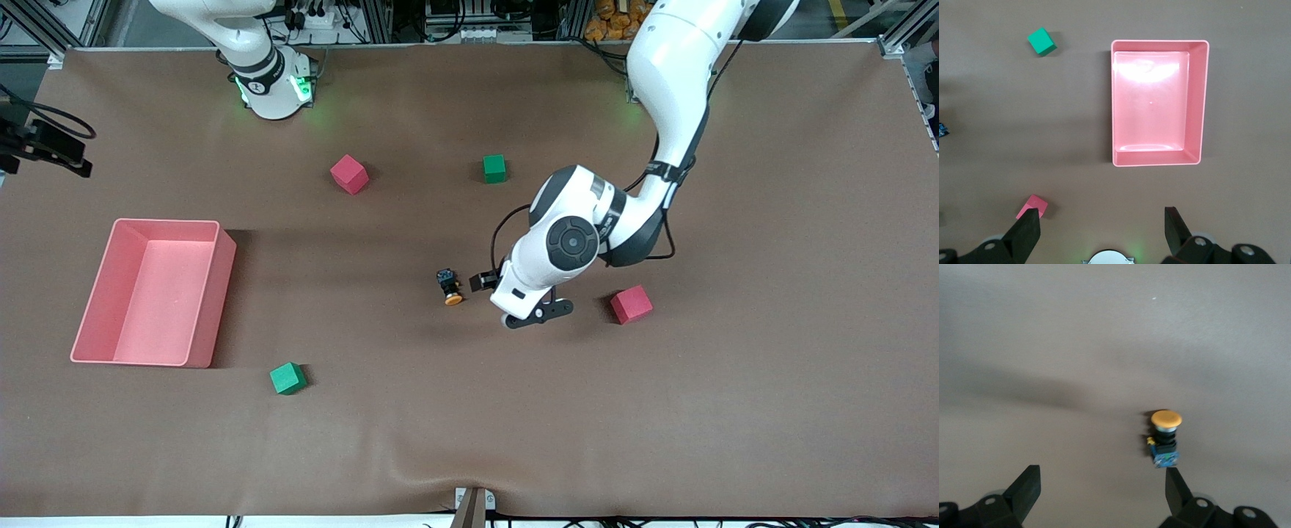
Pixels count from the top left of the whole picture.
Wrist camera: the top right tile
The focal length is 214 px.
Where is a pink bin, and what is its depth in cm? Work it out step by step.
Pixel: (1203, 99)
Endpoints: (1160, 41), (1160, 165)
Apparent size = 165 − 41 = 124 px
Actual size ≈ 32.5 cm
Depth = focal length × actual size ÷ apparent size = 214 × 32.5 ÷ 124 = 56.1 cm
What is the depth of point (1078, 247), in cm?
74.0
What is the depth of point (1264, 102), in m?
0.66
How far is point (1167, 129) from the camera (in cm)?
66.1
